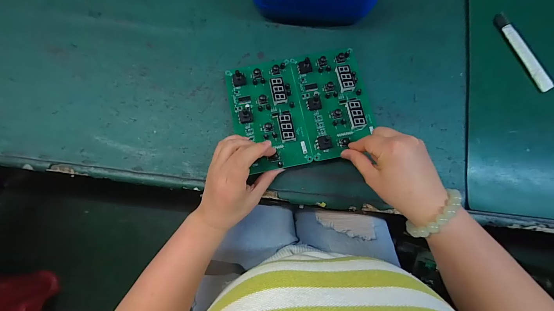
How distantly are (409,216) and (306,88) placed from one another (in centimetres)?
22.3

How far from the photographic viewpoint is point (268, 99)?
0.40 metres

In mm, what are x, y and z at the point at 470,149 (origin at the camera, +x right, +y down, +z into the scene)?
(293, -9, 405)

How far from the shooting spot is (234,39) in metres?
0.42

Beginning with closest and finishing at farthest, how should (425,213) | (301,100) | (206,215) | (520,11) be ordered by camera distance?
(425,213)
(206,215)
(301,100)
(520,11)

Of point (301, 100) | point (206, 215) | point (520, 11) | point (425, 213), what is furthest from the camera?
point (520, 11)

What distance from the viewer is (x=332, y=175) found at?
0.39 meters

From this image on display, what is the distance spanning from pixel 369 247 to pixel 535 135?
304 millimetres

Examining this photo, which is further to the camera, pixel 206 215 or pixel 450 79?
pixel 450 79

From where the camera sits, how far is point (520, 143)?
0.41m

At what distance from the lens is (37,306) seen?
919 millimetres

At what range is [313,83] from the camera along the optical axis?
0.41 meters

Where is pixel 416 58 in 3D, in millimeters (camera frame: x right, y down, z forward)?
(225, -157, 430)

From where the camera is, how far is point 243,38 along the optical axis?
1.397ft

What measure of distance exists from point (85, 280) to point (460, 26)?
1.37 m

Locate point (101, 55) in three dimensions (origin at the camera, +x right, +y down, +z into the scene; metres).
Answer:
(-0.274, -0.156, 0.418)

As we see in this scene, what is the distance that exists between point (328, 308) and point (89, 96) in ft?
1.43

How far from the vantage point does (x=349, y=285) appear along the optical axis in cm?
23.7

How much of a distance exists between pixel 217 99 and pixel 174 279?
25.4cm

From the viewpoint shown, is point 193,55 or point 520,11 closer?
point 193,55

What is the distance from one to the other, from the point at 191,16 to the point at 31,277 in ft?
3.47

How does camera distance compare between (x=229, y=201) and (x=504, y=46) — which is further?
(x=504, y=46)

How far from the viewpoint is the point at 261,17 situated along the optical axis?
1.417ft
